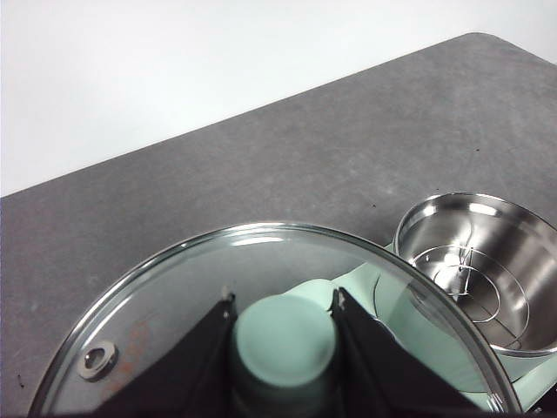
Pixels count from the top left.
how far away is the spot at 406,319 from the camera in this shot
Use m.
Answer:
~0.170 m
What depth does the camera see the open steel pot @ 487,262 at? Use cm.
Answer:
~39.4 cm
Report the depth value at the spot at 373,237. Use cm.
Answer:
~51.9 cm
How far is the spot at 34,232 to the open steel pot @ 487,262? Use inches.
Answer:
~21.3 in
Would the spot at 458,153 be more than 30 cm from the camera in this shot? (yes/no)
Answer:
Yes
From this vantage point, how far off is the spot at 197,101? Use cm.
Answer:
~63.3 cm
